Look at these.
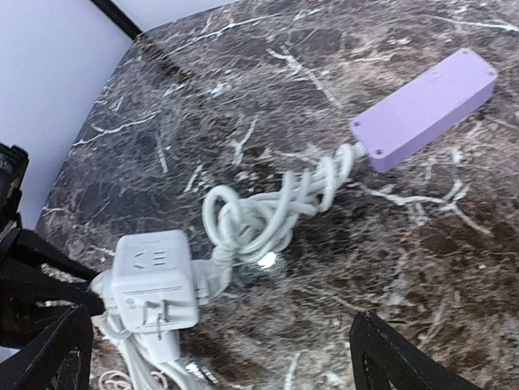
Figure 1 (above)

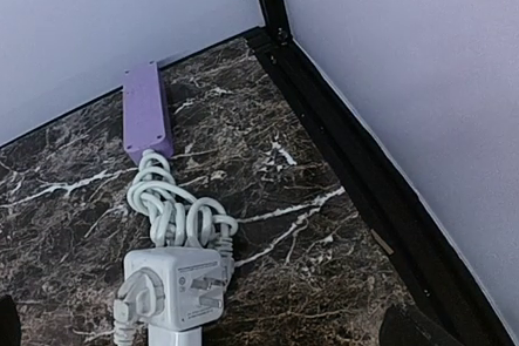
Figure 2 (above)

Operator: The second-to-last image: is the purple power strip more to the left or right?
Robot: Right
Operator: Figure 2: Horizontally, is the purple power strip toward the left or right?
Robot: Left
